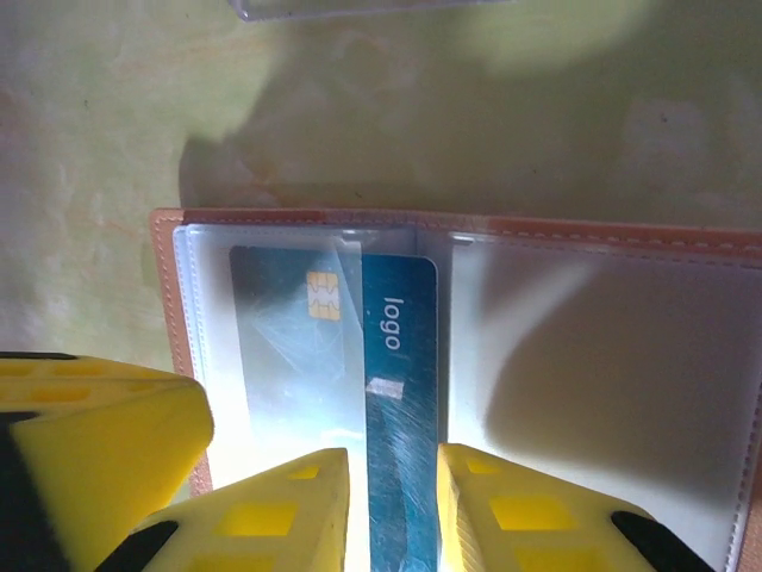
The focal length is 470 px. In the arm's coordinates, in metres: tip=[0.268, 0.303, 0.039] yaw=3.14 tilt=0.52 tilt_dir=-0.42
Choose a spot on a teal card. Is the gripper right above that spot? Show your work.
Teal card: pixel (287, 359)
Going straight down, the gripper lands at: (416, 440)
Gap right in the image ≈ -0.034 m
Gap up in the image ≈ 0.014 m
Image right, in the arm's axes = (cos(yaw), sin(yaw)) = (cos(3.14), sin(3.14)) = (-1.000, 0.002)
Image up, in the arm's axes = (-sin(yaw), cos(yaw)) = (-0.002, -1.000)
Move = gap right × image right + gap up × image up = -0.034 × (-1.000, 0.002) + 0.014 × (-0.002, -1.000) = (0.034, -0.014) m
Goal = tip + move = (0.268, 0.303) + (0.034, -0.014) = (0.302, 0.289) m
Length of the move = √(0.034² + (-0.014)²) = 0.037 m
Lined up (within 0.02 m)? 0.037 ≥ 0.02, so no
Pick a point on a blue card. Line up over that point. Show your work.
Blue card: pixel (404, 346)
Going straight down, the gripper lands at: (416, 440)
Gap right in the image ≈ -0.002 m
Gap up in the image ≈ 0.022 m
Image right, in the arm's axes = (cos(yaw), sin(yaw)) = (cos(3.14), sin(3.14)) = (-1.000, 0.002)
Image up, in the arm's axes = (-sin(yaw), cos(yaw)) = (-0.002, -1.000)
Move = gap right × image right + gap up × image up = -0.002 × (-1.000, 0.002) + 0.022 × (-0.002, -1.000) = (0.002, -0.022) m
Goal = tip + move = (0.268, 0.303) + (0.002, -0.022) = (0.270, 0.281) m
Length of the move = √(0.002² + (-0.022)²) = 0.022 m
Lined up already (within 0.02 m)? 0.022 ≥ 0.02, so no
